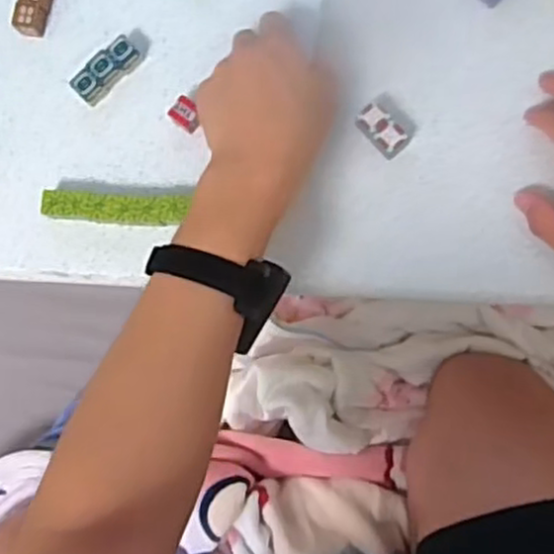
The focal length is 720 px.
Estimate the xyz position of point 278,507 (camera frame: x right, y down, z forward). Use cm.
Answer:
(0.1, 24.0, 74.5)

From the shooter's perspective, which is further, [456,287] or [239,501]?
[239,501]

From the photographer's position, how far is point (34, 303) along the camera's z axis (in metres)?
0.965

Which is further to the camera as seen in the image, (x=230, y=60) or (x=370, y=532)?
(x=370, y=532)

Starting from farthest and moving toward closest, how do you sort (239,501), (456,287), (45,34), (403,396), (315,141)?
(403,396) > (239,501) > (45,34) > (456,287) > (315,141)

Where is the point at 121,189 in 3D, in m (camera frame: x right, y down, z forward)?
(-0.131, -0.073, 0.600)

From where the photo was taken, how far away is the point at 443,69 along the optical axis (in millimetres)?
577

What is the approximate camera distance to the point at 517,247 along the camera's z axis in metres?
0.561

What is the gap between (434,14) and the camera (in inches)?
22.93

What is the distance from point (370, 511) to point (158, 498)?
0.399 meters

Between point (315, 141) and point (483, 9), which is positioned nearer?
point (315, 141)

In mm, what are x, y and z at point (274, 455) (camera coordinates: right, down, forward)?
(-3, 191, 769)

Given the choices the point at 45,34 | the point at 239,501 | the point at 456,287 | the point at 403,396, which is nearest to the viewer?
the point at 456,287

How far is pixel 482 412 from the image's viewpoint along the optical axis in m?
0.696

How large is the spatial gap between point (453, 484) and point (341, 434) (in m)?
0.124

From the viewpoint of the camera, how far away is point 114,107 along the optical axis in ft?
2.025

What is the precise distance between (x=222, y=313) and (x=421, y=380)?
388mm

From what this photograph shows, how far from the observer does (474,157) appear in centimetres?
56.8

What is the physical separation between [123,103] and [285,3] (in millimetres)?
160

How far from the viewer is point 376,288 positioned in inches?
22.58

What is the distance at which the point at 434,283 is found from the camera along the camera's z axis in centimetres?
57.2

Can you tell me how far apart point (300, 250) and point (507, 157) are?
0.176 meters

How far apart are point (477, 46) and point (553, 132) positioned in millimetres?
96
